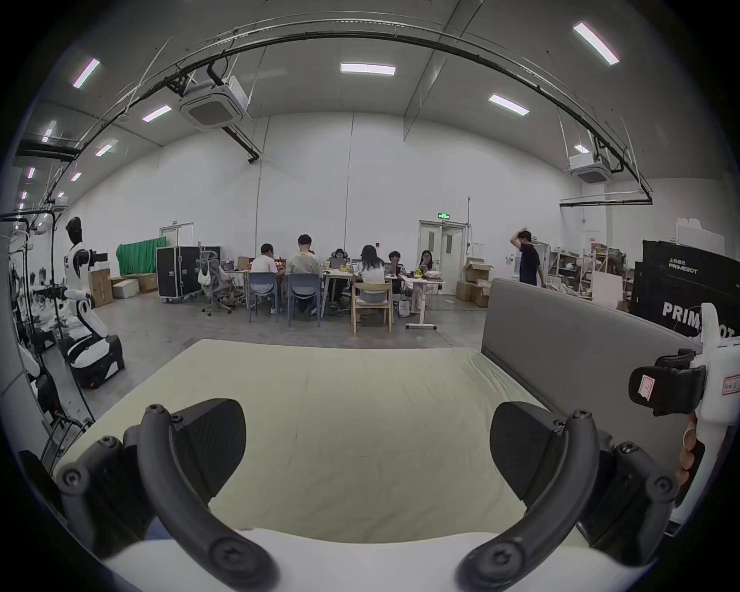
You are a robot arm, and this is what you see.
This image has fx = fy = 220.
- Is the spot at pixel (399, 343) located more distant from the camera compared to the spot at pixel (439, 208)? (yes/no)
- no
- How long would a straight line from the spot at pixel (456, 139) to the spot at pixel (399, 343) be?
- It comes to 672 cm.
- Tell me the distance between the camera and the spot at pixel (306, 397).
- Somewhere near 86 cm.
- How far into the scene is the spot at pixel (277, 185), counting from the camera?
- 533 cm from the camera.
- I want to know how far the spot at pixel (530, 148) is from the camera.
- That's 537 cm.
